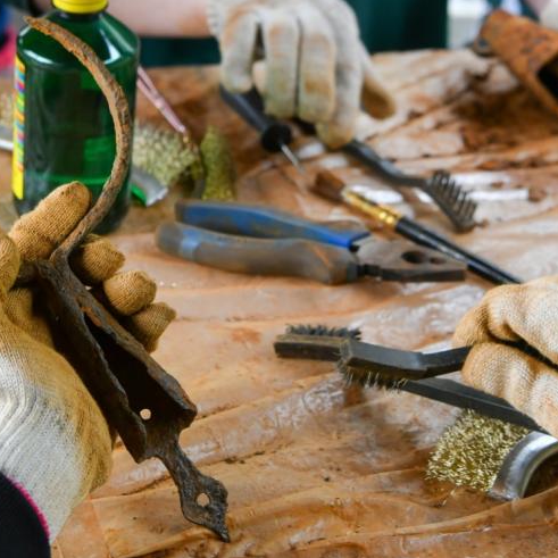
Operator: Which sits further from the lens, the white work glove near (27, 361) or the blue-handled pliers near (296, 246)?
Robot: The blue-handled pliers.
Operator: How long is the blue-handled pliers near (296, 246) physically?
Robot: About 18.0 centimeters.
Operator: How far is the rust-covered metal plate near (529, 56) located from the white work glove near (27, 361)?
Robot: About 51.2 centimeters.
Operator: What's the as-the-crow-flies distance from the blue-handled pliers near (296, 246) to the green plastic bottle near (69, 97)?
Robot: About 15.9 centimeters.
